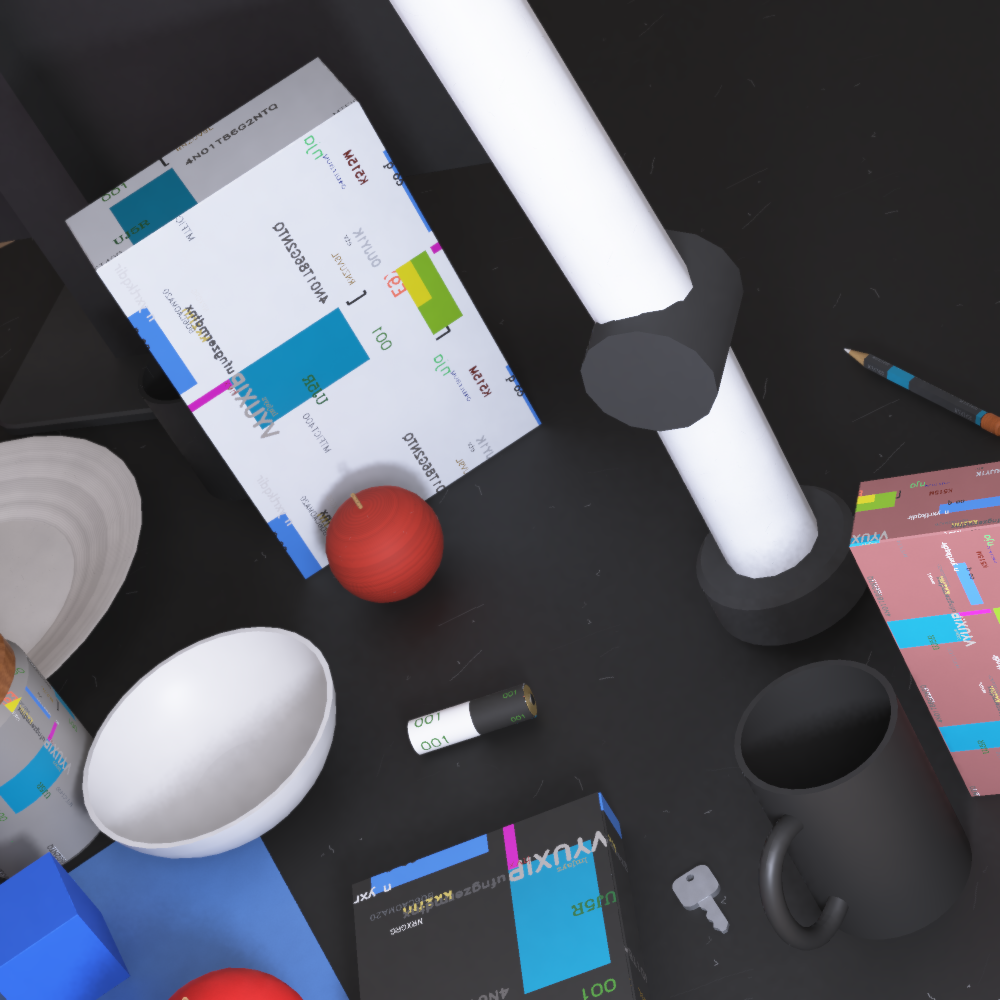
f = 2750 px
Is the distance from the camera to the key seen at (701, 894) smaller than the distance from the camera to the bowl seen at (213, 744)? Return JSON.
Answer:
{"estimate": true}
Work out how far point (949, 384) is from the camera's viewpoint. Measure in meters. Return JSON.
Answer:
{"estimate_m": 1.45}
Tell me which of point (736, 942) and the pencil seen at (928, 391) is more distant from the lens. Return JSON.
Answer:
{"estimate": "pencil seen at (928, 391)"}
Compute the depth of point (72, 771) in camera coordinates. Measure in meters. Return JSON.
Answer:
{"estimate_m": 1.45}
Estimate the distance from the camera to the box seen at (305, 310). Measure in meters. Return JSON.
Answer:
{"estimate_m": 1.47}
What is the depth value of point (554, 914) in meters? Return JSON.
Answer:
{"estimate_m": 1.27}
